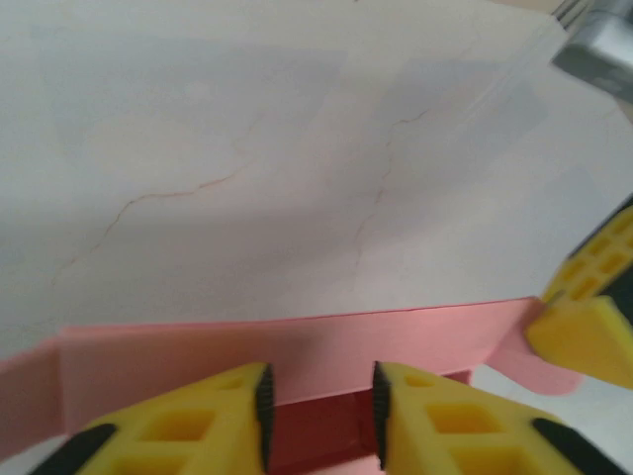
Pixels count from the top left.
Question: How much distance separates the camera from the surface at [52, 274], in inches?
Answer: 8.1 in.

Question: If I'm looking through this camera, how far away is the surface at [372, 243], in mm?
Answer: 297 mm.

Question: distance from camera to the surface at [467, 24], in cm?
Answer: 52.2 cm.

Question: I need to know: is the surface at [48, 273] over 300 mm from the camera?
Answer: No.

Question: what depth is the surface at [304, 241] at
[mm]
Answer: 274 mm.

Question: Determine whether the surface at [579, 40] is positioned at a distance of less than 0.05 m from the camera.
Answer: No.

